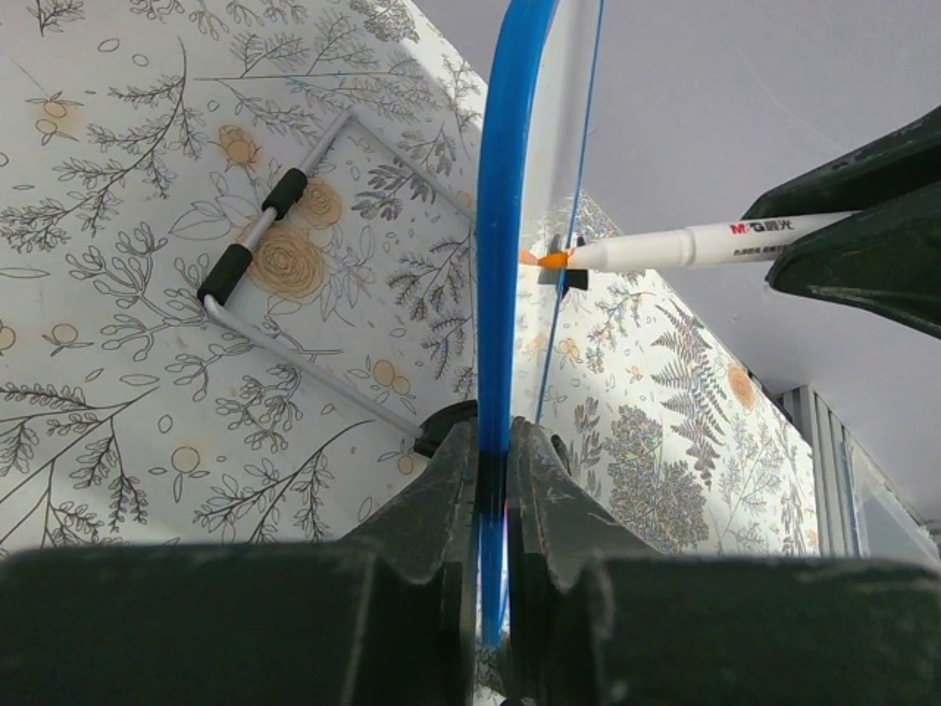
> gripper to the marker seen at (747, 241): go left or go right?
Right for the marker seen at (747, 241).
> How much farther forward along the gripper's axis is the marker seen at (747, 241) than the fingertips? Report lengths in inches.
The marker seen at (747, 241) is 1.3 in ahead.
